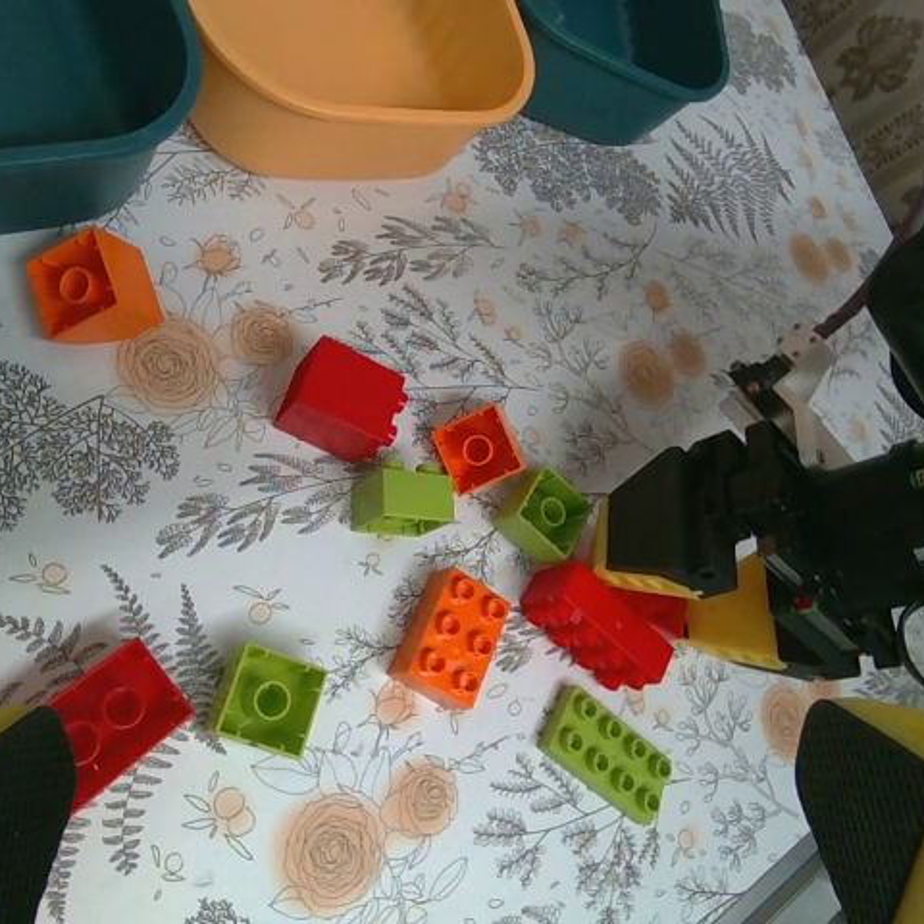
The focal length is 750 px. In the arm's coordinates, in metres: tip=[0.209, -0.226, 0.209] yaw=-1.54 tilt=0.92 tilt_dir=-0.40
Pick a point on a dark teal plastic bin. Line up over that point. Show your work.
Dark teal plastic bin: pixel (618, 62)
Where the gripper would land: (167, 741)
Offset right in the picture ≈ 0.177 m
Offset up in the picture ≈ 0.321 m
Picture right, in the arm's axes = (cos(yaw), sin(yaw)) = (cos(-1.54), sin(-1.54)) = (0.031, -1.000)
Picture up, in the arm's axes = (-sin(yaw), cos(yaw)) = (1.000, 0.031)
Move = offset right · picture right + offset up · picture up = 0.177 · (0.031, -1.000) + 0.321 · (1.000, 0.031) = (0.326, -0.167) m
New position = tip + move = (0.209, -0.226) + (0.326, -0.167) = (0.535, -0.393) m
Distance to move = √(0.326² + (-0.167)²) = 0.366 m
Lined up before the move (within 0.02 m)? 0.366 ≥ 0.02, so no
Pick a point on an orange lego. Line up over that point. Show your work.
Orange lego: pixel (447, 649)
Where the gripper would land: (167, 741)
Offset right in the picture ≈ 0.104 m
Offset up in the picture ≈ 0.034 m
Picture right, in the arm's axes = (cos(yaw), sin(yaw)) = (cos(-1.54), sin(-1.54)) = (0.031, -1.000)
Picture up, in the arm's axes = (-sin(yaw), cos(yaw)) = (1.000, 0.031)
Move = offset right · picture right + offset up · picture up = 0.104 · (0.031, -1.000) + 0.034 · (1.000, 0.031) = (0.037, -0.103) m
New position = tip + move = (0.209, -0.226) + (0.037, -0.103) = (0.246, -0.329) m
Distance to move = √(0.037² + (-0.103)²) = 0.109 m
Lined up before the move (within 0.02 m)? 0.109 ≥ 0.02, so no
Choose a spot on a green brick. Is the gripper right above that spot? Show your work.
Green brick: pixel (597, 749)
Where the gripper would land: (167, 741)
Offset right in the picture ≈ 0.183 m
Offset up in the picture ≈ -0.005 m
Picture right, in the arm's axes = (cos(yaw), sin(yaw)) = (cos(-1.54), sin(-1.54)) = (0.031, -1.000)
Picture up, in the arm's axes = (-sin(yaw), cos(yaw)) = (1.000, 0.031)
Move = offset right · picture right + offset up · picture up = 0.183 · (0.031, -1.000) + (-0.005) · (1.000, 0.031) = (0.001, -0.183) m
New position = tip + move = (0.209, -0.226) + (0.001, -0.183) = (0.210, -0.409) m
Distance to move = √(0.001² + (-0.183)²) = 0.183 m
Lined up (within 0.02 m)? 0.183 ≥ 0.02, so no
